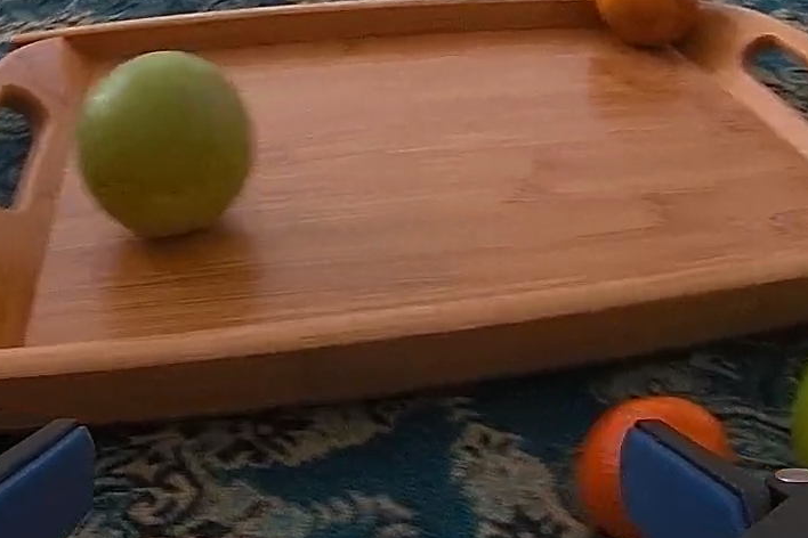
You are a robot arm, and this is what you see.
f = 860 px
Input: In the picture, would the wooden tray located at (482, 210) be moved right or left to get to the green apple?
A) right
B) left
Output: B) left
Input: Is the green apple small enough across to fit between gripper fingers set to 0.1 m?
A) Yes
B) No
Output: A) Yes
